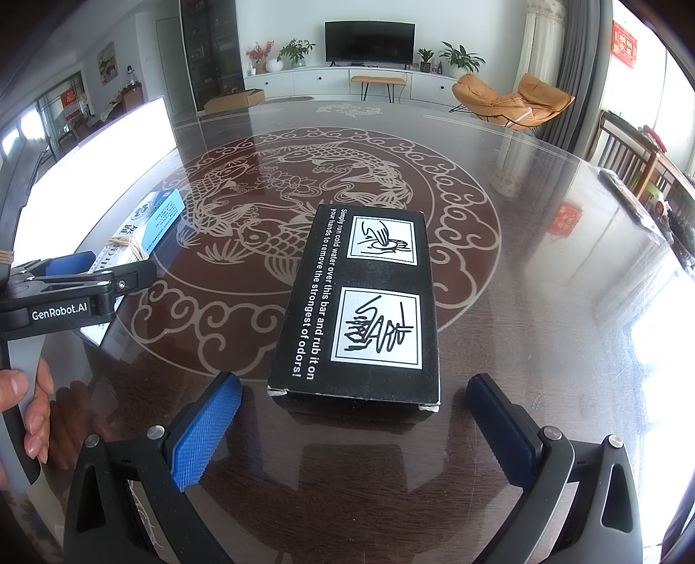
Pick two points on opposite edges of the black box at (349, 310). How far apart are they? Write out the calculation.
Real span ~ 5.5 cm
Edges: (288, 305), (435, 318)
Span in the image = sqrt((435 - 288)**2 + (318 - 305)**2) = 148 px
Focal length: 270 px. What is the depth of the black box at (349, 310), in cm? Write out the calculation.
Depth = focal length * real span / span in the image = 270 * 5.5 / 148 = 10.0 cm
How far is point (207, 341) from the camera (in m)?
0.13
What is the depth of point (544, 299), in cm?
14.2
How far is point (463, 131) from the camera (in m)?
0.33
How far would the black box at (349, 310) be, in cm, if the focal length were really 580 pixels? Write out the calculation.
Depth = focal length * real span / span in the image = 580 * 5.5 / 148 = 21.6 cm
